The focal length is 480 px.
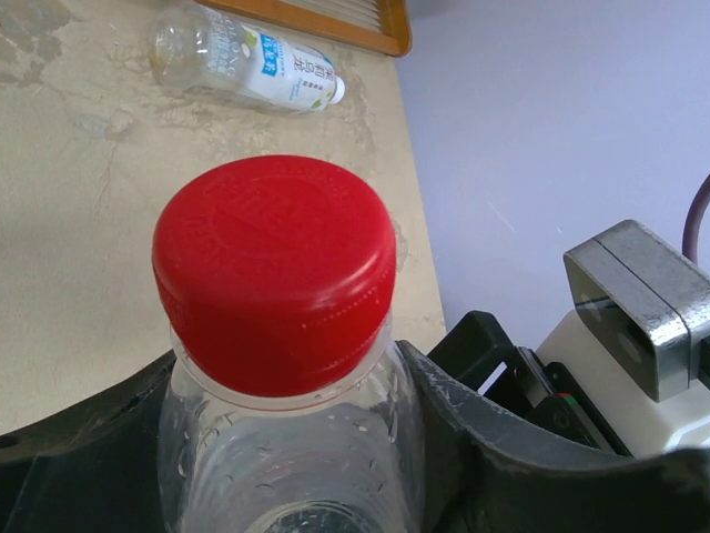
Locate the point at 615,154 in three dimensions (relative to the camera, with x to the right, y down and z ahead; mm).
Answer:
(323, -139, 617)

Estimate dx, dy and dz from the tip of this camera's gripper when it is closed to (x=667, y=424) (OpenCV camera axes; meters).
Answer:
(0.145, 0.039, 0.056)

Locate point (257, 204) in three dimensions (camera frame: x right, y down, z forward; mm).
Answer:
(-17, -11, 84)

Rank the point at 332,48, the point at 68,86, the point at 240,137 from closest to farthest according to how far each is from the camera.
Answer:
the point at 68,86, the point at 240,137, the point at 332,48

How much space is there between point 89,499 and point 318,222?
5.5 centimetres

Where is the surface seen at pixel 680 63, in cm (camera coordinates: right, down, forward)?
(36.5, -22.8, 56.2)

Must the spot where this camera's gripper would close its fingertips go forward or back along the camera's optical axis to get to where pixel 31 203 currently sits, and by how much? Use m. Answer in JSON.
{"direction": "forward", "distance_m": 0.138}

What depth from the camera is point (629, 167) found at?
0.61m

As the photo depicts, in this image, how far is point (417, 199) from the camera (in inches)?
28.38

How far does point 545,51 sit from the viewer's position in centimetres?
62.7

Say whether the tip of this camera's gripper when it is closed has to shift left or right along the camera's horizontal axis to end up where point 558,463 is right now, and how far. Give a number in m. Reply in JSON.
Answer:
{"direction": "right", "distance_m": 0.043}

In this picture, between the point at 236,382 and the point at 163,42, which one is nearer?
the point at 236,382

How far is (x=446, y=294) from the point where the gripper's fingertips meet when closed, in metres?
0.66

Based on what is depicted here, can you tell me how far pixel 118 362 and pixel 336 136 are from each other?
359 millimetres

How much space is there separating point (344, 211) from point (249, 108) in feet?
1.33

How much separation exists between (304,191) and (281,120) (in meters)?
0.43

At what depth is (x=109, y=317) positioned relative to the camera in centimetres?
31.9

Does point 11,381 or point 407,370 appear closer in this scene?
point 407,370

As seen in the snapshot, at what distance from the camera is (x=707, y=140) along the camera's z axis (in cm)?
56.7

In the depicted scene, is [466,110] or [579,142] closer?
[579,142]

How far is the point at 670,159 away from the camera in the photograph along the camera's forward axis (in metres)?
0.59

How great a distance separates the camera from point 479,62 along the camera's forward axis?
671 mm

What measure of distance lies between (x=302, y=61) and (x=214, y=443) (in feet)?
1.30

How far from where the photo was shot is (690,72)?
55.9 cm

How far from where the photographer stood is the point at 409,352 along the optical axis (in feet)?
0.42

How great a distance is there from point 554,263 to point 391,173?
0.861 feet

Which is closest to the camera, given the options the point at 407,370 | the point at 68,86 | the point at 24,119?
the point at 407,370
